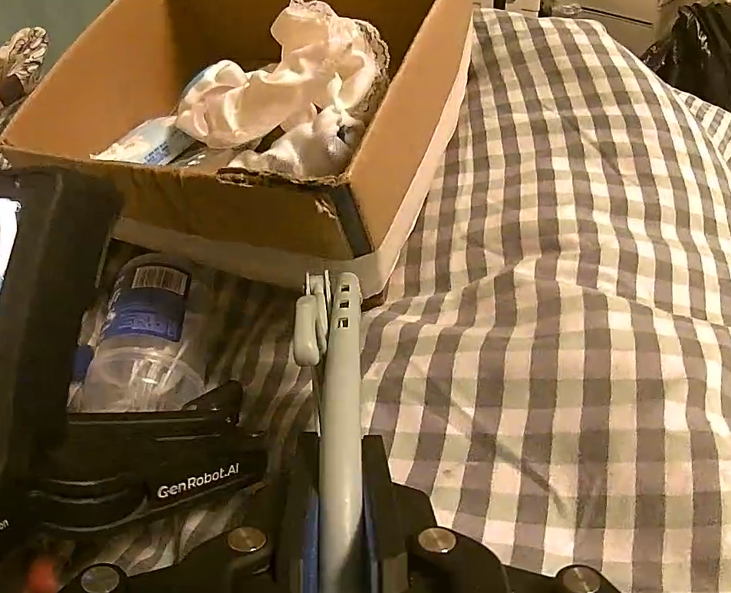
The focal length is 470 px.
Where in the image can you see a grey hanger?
[339,394]

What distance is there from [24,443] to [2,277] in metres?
0.04

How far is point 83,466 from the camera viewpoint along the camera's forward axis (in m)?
0.10

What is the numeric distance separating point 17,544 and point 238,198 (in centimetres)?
12.8

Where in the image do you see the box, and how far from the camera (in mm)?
(263, 209), 159 mm

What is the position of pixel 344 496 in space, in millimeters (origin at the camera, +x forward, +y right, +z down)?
(94, -4, 42)

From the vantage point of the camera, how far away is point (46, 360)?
9.3 centimetres

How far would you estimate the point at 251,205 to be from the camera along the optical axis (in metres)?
0.16

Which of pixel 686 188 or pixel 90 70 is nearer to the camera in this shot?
pixel 686 188

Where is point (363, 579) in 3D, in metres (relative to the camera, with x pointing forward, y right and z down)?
(0.082, 0.000, 0.056)

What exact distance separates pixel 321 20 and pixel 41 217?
0.15 metres

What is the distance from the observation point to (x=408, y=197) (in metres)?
0.20

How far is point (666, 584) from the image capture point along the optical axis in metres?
0.09

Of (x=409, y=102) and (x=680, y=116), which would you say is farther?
(x=680, y=116)

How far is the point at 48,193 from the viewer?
3.69 inches

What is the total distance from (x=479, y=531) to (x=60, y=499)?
114 mm

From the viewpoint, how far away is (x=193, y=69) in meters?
0.32

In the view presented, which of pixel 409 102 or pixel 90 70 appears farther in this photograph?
pixel 90 70

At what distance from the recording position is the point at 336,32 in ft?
0.61
